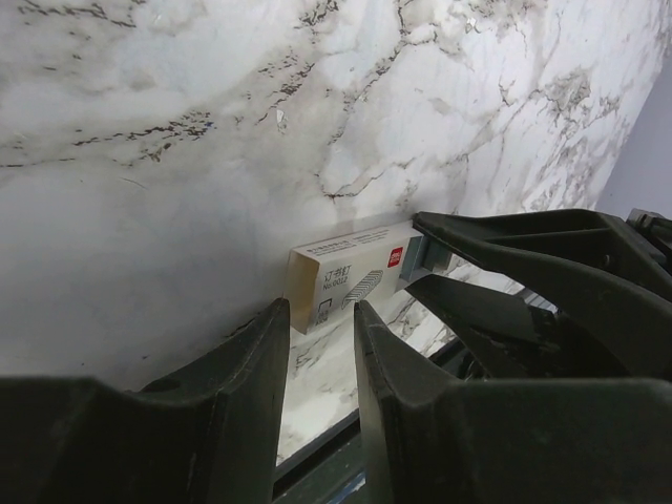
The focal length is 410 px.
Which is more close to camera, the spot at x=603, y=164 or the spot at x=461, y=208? the spot at x=461, y=208
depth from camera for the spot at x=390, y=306 8.9 inches
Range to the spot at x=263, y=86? 4.3 inches
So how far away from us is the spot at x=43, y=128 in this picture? 3.1 inches
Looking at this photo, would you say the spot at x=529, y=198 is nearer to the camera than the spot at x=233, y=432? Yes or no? no
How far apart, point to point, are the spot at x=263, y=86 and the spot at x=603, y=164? 21.3 inches
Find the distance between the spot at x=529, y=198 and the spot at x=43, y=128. 13.3 inches
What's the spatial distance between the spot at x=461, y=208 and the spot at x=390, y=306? 2.9 inches
